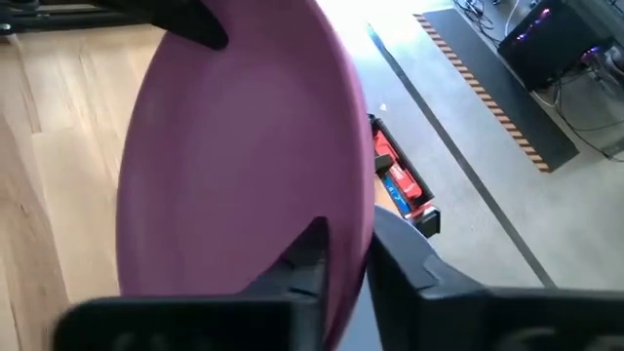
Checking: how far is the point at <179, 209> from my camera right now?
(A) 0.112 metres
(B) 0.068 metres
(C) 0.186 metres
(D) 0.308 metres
(C) 0.186 metres
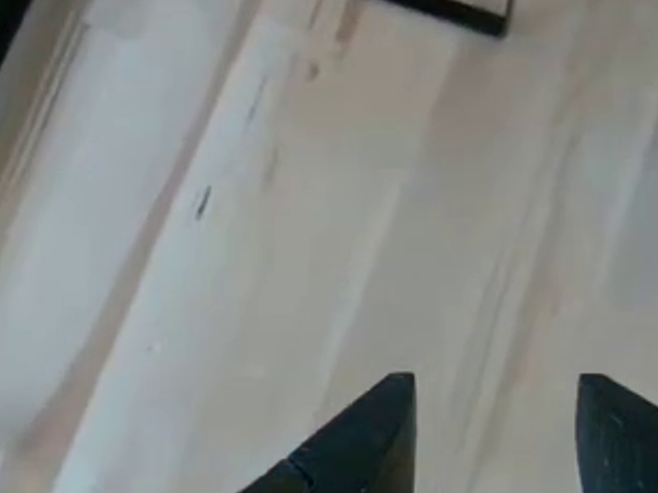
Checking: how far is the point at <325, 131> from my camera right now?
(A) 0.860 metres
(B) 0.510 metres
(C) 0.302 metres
(C) 0.302 metres
